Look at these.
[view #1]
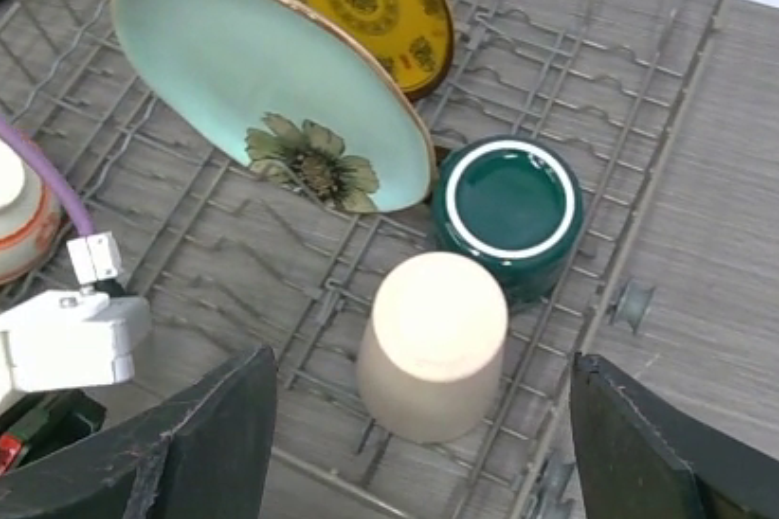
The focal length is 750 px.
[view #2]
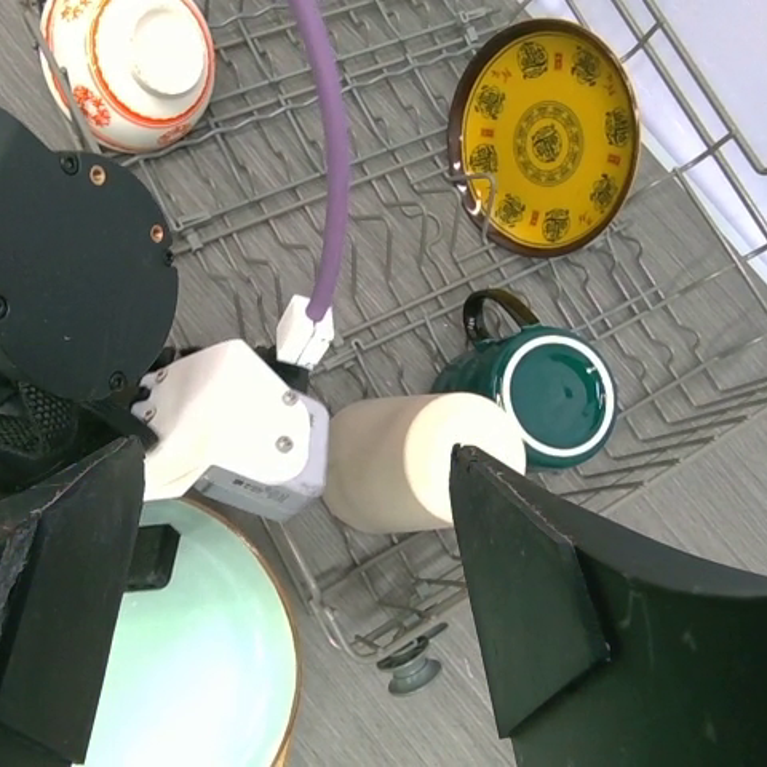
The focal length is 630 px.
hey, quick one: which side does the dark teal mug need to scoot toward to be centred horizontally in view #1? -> left
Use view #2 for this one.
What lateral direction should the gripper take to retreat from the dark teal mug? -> left
